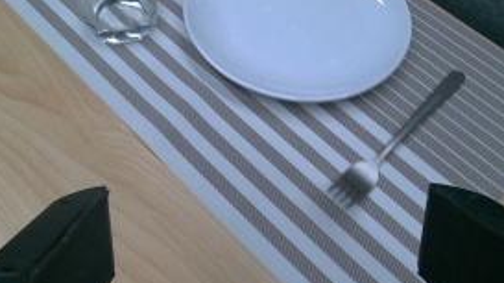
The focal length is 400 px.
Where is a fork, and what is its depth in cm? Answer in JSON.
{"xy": [355, 182], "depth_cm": 29.8}
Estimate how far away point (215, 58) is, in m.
0.329
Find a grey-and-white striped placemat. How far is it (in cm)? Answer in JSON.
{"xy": [257, 150], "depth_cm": 31.0}
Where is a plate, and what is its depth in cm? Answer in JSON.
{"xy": [298, 21], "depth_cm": 36.6}
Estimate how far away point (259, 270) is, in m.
0.271
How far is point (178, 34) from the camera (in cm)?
35.9
